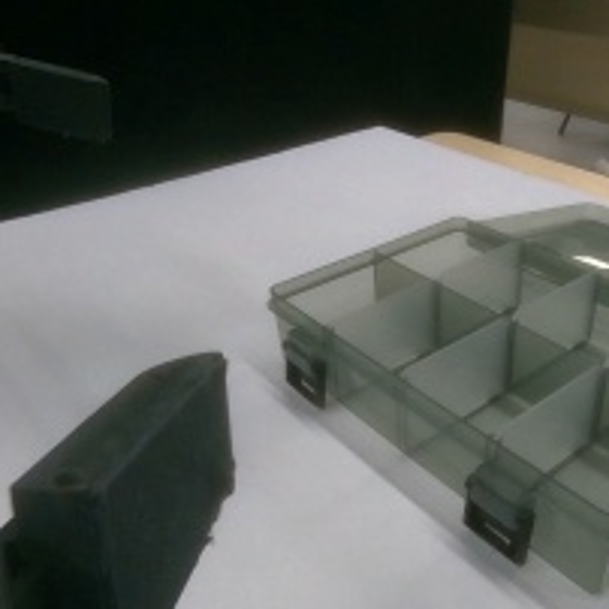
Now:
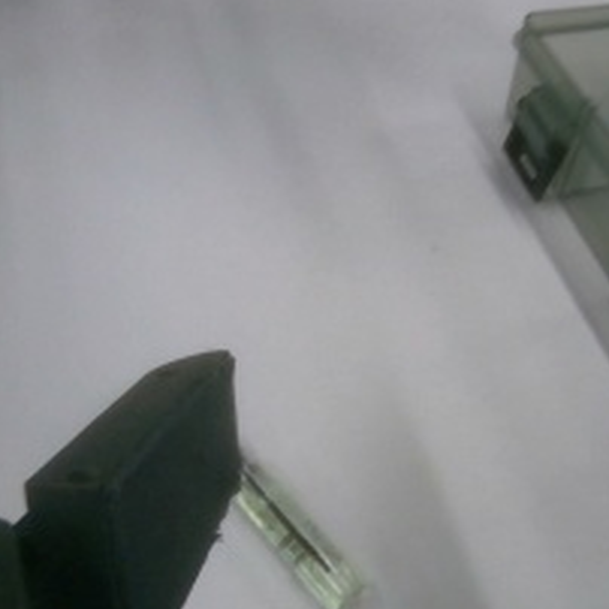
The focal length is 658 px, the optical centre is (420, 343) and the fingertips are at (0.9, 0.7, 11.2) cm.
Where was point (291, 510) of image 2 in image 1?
out of view
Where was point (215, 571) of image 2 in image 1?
out of view
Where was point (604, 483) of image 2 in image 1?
[426, 585]
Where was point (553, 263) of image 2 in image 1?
[347, 447]
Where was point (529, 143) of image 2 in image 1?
[300, 370]
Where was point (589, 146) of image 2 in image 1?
[340, 357]
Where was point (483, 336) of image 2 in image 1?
[305, 516]
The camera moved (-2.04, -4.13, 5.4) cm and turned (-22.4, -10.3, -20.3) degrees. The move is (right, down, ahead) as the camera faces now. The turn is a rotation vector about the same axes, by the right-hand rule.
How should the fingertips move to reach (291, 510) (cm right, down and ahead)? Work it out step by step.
Same point in image 1: out of view, so can't triangulate
Depth ≈ 16.6 cm
Right of the camera = (x - centre x) · depth / focal length = (291 - 420) · 16.6 / 658 = -3.3 cm
Down from the camera = (y - centre y) · depth / focal length = (510 - 343) · 16.6 / 658 = 4.2 cm
From the fingertips = (right, down, depth) - fingertips = (-3.3, 4.2, 16.6) - (0.9, 0.7, 11.2) = (-4.2, 3.5, 5.4) cm
Would the fingertips close on that exact spot? no
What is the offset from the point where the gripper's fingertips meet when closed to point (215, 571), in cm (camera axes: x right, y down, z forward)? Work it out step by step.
Same point in image 1: out of view, so can't triangulate
Depth ≈ 15.8 cm
Right of the camera = (x - centre x) · depth / focal length = (215 - 420) · 15.8 / 658 = -4.9 cm
Down from the camera = (y - centre y) · depth / focal length = (571 - 343) · 15.8 / 658 = 5.5 cm
From the fingertips = (right, down, depth) - fingertips = (-4.9, 5.5, 15.8) - (0.9, 0.7, 11.2) = (-5.8, 4.8, 4.6) cm
Would the fingertips close on that exact spot? no
